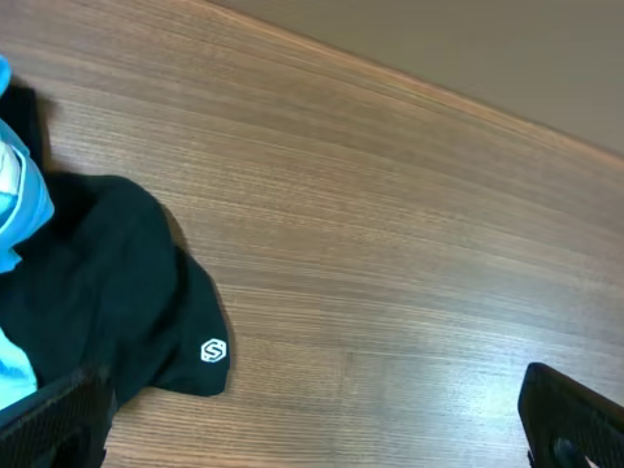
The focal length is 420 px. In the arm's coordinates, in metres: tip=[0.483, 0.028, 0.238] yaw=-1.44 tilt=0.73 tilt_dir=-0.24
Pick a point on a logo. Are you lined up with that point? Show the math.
Logo: pixel (213, 349)
Spot straight below the gripper: (220, 343)
Error right in the image ~ -0.004 m
Error up in the image ~ -0.003 m
Image right, in the arm's axes = (cos(yaw), sin(yaw)) = (cos(-1.44), sin(-1.44)) = (0.130, -0.991)
Image up, in the arm's axes = (-sin(yaw), cos(yaw)) = (0.991, 0.130)
Move = error right * image right + error up * image up = -0.004 * (0.130, -0.991) + (-0.003) * (0.991, 0.130) = (-0.003, 0.004) m
Goal = tip + move = (0.483, 0.028) + (-0.003, 0.004) = (0.480, 0.032) m
Distance to move = sqrt((-0.003)**2 + 0.004**2) = 0.005 m
Lined up (within 0.02 m)? 0.005 < 0.02, so yes
